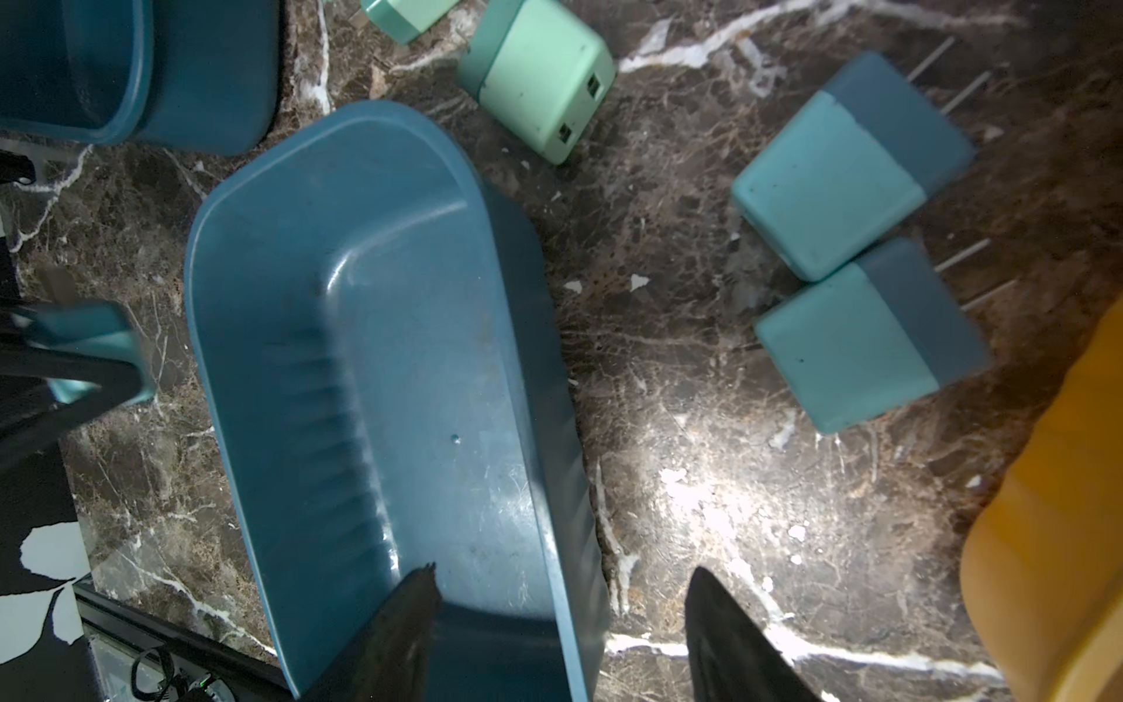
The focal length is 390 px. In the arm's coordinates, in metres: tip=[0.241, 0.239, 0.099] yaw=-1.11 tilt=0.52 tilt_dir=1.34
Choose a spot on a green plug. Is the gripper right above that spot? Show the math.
Green plug: pixel (536, 69)
Where the gripper would land: (639, 453)
Error right in the image ≈ -0.034 m
Error up in the image ≈ 0.140 m
Image right, in the arm's axes = (cos(yaw), sin(yaw)) = (cos(-1.11), sin(-1.11)) = (0.445, -0.896)
Image up, in the arm's axes = (-sin(yaw), cos(yaw)) = (0.896, 0.445)
Move = error right × image right + error up × image up = -0.034 × (0.445, -0.896) + 0.140 × (0.896, 0.445) = (0.110, 0.093) m
New position = tip + move = (0.241, 0.239) + (0.110, 0.093) = (0.351, 0.332) m
Distance to move = √(0.110² + 0.093²) = 0.144 m
Lined up (within 0.02 m)? 0.144 ≥ 0.02, so no
